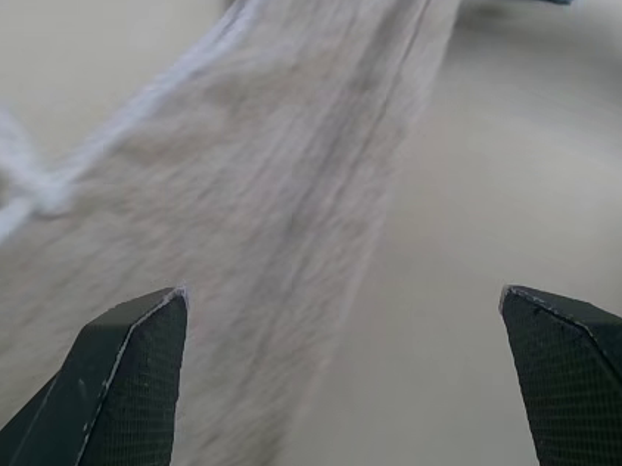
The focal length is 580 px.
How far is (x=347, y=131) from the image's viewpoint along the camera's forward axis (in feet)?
0.779

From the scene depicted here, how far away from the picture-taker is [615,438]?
6.8 centimetres

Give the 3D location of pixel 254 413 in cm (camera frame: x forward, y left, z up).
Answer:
(14.3, 1.4, -4.5)

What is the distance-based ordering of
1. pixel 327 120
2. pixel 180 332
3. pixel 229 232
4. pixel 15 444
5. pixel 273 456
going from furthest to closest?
pixel 327 120
pixel 229 232
pixel 273 456
pixel 180 332
pixel 15 444

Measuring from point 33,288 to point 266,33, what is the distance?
0.588ft

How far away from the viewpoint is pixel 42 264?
16.1 centimetres

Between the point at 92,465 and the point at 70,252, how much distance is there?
0.386 ft

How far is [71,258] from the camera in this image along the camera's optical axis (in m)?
0.164

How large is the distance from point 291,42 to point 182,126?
3.38 inches

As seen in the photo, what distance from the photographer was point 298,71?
0.866 ft

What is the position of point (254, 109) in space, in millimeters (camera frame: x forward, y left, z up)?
(238, 23, 50)

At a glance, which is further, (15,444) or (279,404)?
(279,404)

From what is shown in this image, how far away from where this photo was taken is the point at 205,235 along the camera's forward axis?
0.603 feet

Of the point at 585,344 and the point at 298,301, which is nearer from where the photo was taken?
the point at 585,344

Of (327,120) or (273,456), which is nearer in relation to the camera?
(273,456)

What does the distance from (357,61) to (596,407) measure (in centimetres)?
22.9

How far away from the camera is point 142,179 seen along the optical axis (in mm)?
197

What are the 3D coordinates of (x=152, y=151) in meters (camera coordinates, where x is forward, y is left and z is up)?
(0.209, 0.057, 0.029)

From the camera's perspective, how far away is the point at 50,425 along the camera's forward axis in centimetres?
6.1

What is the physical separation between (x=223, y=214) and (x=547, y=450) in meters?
0.130

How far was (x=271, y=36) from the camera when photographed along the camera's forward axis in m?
0.283

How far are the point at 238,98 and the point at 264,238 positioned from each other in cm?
8.1

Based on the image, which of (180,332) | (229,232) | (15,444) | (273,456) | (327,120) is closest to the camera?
(15,444)
